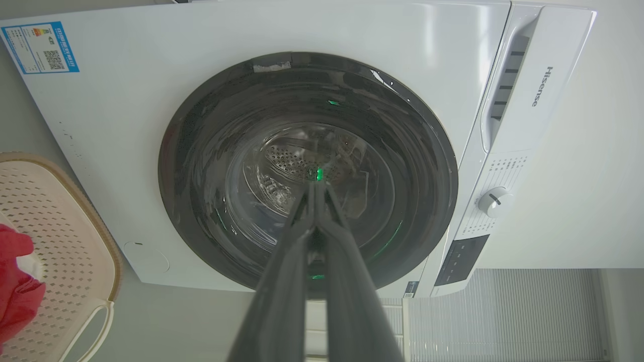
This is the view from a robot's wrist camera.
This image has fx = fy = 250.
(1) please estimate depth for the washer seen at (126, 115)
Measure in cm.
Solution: 40.1cm
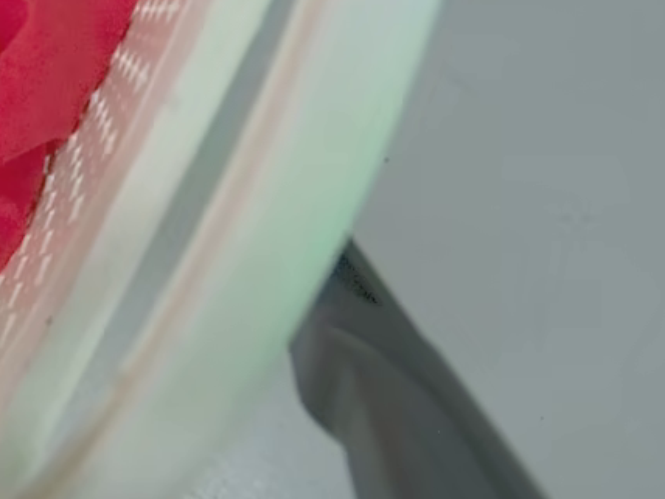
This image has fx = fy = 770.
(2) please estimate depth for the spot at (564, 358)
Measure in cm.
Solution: 30.6cm
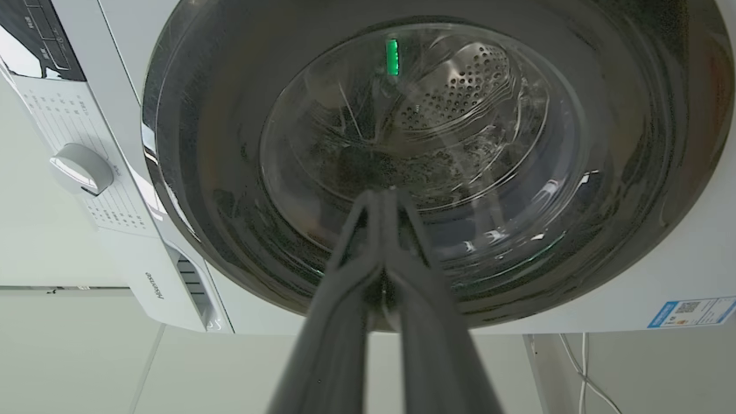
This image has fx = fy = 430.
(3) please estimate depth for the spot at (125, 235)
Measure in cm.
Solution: 50.6cm
